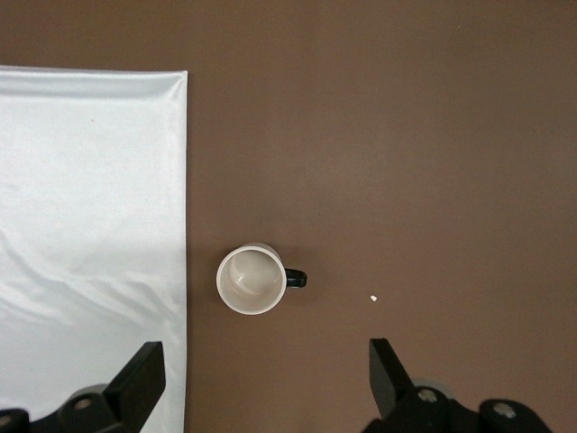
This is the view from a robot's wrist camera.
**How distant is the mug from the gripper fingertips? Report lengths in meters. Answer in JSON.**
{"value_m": 0.393}

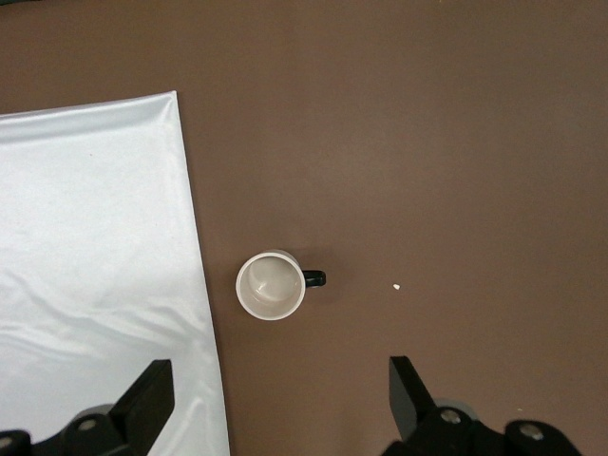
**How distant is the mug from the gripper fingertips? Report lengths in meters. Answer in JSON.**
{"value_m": 0.422}

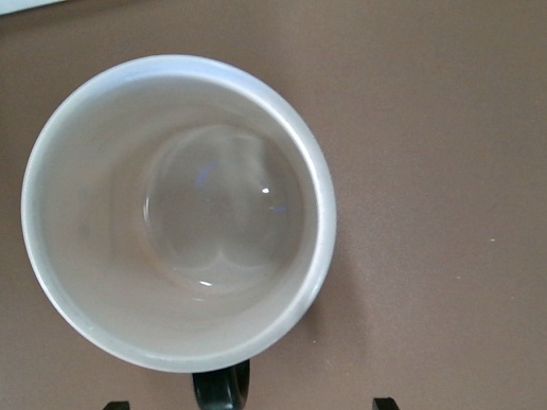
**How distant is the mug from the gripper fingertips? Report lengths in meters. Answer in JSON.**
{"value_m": 0.101}

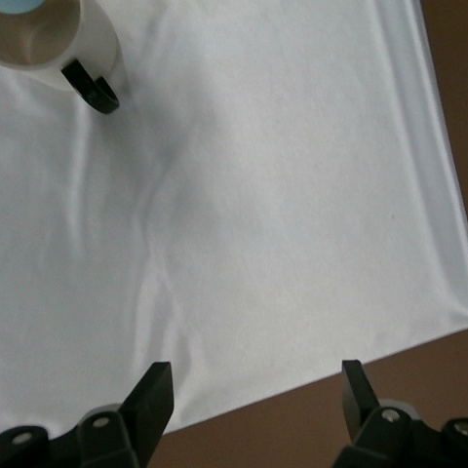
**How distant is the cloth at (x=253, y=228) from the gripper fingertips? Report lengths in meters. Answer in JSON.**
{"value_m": 0.240}

